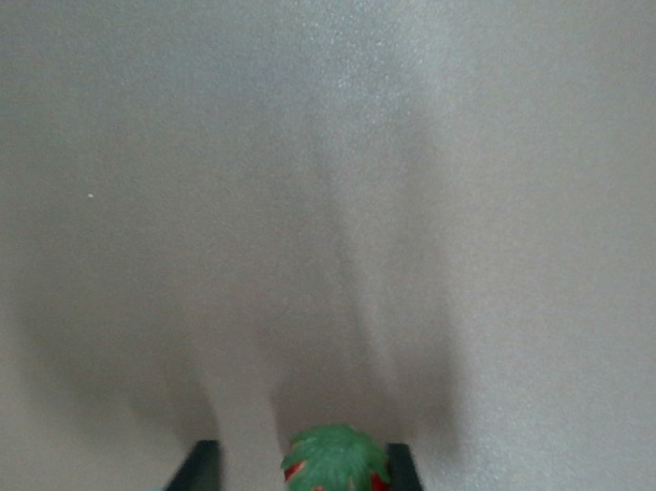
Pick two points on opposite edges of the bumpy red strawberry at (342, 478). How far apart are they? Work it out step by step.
Actual size ≈ 2.9 cm
Endpoints: (287, 486), (387, 473)
Apparent size = √((387 - 287)² + (486 - 473)²) = 101 px
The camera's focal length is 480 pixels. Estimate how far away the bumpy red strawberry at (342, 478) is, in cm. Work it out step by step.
Distance = focal length × actual size / apparent size = 480 × 2.9 / 101 = 13.8 cm
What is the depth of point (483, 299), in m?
0.149
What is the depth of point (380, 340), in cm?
15.2
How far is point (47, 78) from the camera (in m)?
0.152
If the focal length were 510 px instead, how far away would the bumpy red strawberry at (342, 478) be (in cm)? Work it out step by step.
Distance = focal length × actual size / apparent size = 510 × 2.9 / 101 = 14.6 cm
